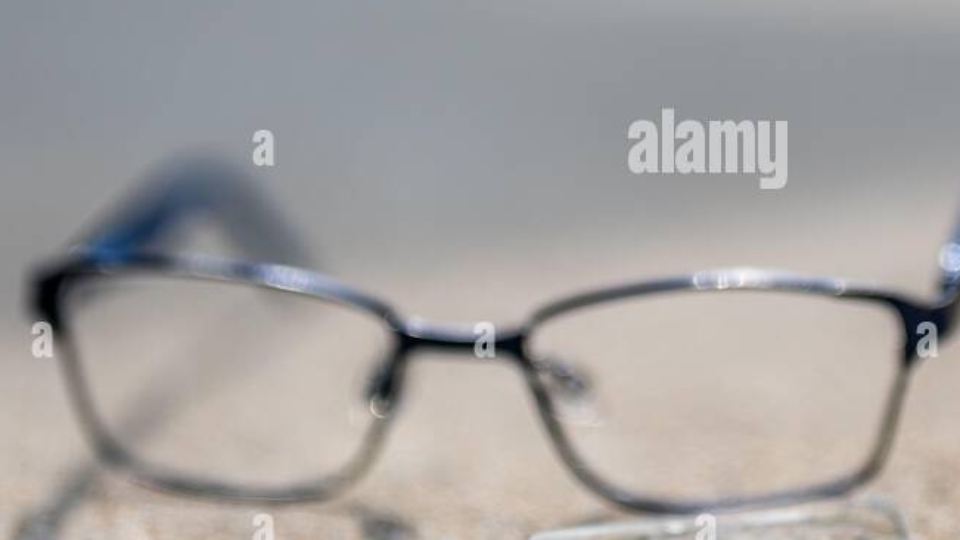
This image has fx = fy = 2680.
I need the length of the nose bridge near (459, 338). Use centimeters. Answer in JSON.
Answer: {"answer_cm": 1.7}
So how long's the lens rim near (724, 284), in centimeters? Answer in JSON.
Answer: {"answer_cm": 5.3}
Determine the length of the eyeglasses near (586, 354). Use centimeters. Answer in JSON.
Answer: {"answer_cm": 14.2}
